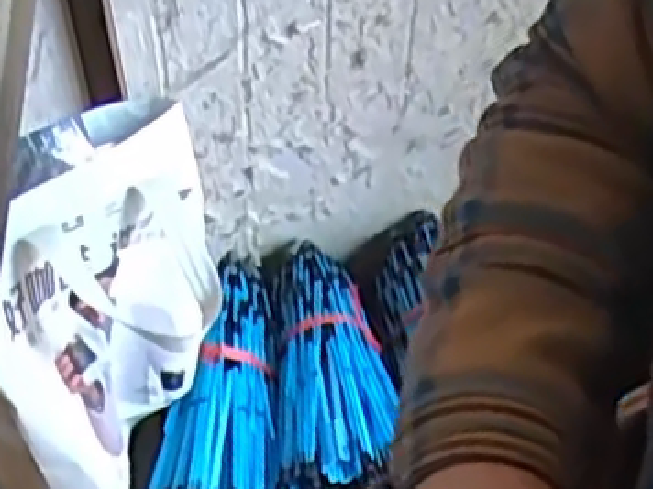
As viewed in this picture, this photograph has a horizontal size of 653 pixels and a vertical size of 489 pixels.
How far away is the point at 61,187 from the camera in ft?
2.45

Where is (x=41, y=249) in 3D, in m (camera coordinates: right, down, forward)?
(-0.210, 0.004, 0.766)

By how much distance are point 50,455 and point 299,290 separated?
0.34m

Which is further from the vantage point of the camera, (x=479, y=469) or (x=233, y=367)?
(x=233, y=367)

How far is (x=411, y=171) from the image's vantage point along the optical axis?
1096 millimetres

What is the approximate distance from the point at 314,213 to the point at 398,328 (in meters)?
0.16

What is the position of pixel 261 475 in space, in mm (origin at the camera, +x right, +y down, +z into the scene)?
(-57, 202, 932)

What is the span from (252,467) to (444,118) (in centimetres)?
38.6

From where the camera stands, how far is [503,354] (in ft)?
1.00

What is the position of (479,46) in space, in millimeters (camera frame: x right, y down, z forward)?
(142, -184, 989)

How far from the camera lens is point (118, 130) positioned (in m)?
0.84

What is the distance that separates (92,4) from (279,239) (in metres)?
0.35

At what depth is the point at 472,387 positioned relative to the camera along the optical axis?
299 millimetres

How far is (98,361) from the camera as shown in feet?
2.77

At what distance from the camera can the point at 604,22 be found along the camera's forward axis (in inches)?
13.86

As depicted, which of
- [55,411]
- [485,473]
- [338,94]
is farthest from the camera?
[338,94]

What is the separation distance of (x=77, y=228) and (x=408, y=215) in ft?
1.51

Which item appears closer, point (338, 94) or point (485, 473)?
point (485, 473)

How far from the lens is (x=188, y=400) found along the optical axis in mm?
969

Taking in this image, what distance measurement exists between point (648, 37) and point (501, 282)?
90 mm

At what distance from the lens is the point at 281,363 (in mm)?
1036

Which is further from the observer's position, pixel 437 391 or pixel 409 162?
pixel 409 162

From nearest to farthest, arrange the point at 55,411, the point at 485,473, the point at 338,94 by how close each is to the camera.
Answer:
the point at 485,473, the point at 55,411, the point at 338,94
